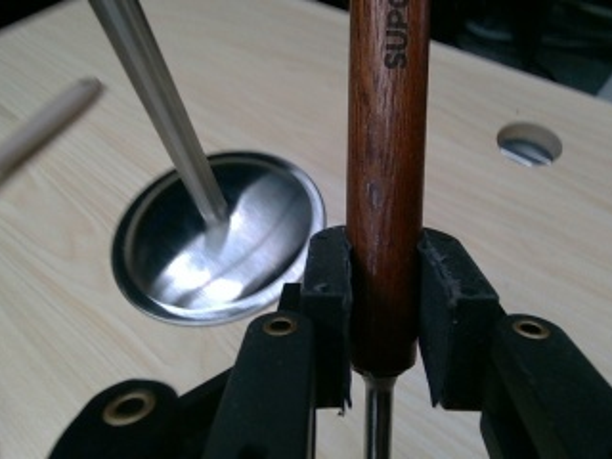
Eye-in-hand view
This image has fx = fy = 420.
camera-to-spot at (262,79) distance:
39.8 centimetres
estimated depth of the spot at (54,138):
37.8 centimetres
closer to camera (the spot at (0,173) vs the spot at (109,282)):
the spot at (109,282)
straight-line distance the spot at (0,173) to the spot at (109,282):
15.8 centimetres
